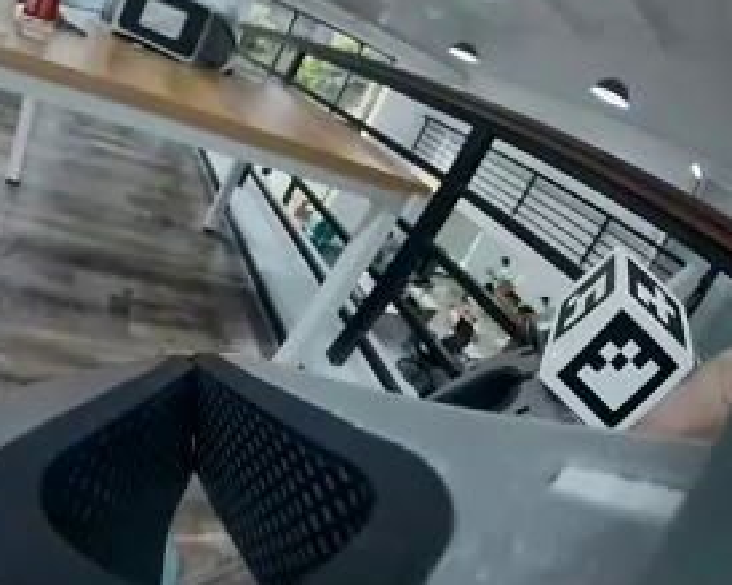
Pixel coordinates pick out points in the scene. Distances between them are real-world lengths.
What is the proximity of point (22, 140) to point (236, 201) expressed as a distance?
1157mm

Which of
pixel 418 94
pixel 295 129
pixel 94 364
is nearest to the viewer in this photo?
pixel 295 129

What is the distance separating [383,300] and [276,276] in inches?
22.41

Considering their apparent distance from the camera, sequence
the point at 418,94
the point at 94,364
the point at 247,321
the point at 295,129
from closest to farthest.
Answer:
the point at 295,129 < the point at 94,364 < the point at 418,94 < the point at 247,321

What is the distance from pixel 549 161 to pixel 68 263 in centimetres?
143.9

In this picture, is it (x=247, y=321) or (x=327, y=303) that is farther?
(x=247, y=321)

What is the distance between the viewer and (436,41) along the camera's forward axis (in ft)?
22.185

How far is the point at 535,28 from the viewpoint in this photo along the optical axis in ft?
21.174

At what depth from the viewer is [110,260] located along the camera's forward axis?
49.75 inches

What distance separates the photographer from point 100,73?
17.92 inches

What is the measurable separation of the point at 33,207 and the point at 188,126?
3.711ft

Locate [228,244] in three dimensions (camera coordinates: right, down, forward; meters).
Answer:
(-0.630, -0.207, 1.840)

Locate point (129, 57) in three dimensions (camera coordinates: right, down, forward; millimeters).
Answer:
(-467, -476, 634)

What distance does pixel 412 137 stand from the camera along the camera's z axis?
333.50 inches

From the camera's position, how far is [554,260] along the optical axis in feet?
3.164

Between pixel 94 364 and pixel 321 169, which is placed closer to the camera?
pixel 321 169

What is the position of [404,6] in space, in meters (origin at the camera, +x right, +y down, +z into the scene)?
(1.033, -4.761, 6.148)

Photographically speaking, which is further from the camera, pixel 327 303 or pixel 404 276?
pixel 404 276

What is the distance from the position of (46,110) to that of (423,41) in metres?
6.731

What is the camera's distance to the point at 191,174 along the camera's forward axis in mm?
2209

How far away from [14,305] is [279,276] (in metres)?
1.034

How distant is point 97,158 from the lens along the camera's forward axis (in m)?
1.730

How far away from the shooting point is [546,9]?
5.806 meters
